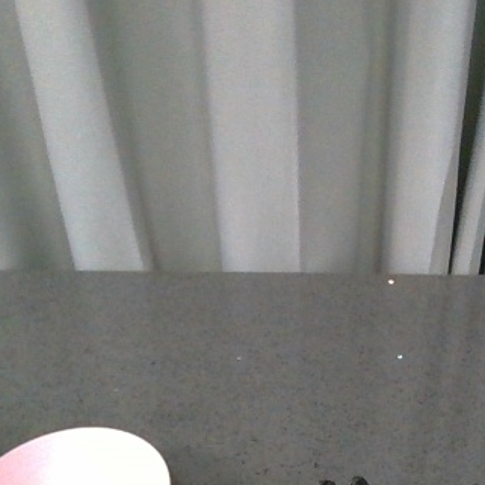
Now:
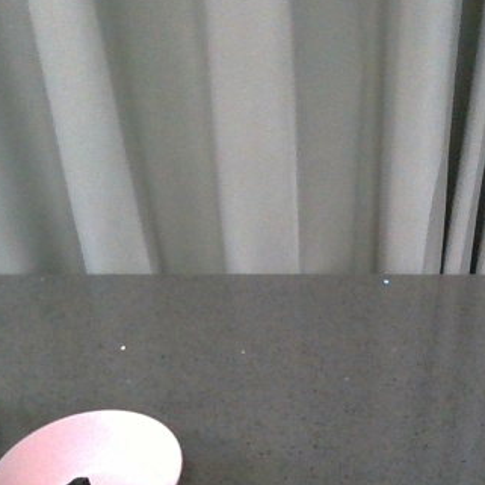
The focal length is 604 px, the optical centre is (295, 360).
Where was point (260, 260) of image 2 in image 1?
[258, 258]
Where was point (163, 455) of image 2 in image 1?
[148, 479]
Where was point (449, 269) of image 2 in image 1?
[458, 269]
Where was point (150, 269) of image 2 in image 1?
[142, 266]
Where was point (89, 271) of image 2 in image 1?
[78, 267]
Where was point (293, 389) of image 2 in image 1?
[293, 400]
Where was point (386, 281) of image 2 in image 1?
[390, 282]
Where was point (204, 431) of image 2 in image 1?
[196, 447]
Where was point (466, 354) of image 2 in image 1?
[476, 363]
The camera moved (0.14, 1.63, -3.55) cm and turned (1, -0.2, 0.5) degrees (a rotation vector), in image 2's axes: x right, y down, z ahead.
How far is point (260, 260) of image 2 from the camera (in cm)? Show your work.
Same point in image 1: (258, 258)
Lens distortion: small
With the camera's turn undone = (258, 258) rotated by (-1, 0.2, -0.5) degrees = (259, 269)
Parallax in y = 269 − 260 = 9 px, too small to triangulate
Depth by eye ≈ 72.8 cm
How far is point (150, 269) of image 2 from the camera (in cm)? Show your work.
Same point in image 1: (142, 266)
Lens distortion: small
With the camera's turn undone = (142, 266) rotated by (-1, 0.2, -0.5) degrees = (144, 278)
Parallax in y = 278 − 269 = 9 px, too small to triangulate
Depth by eye ≈ 74.5 cm
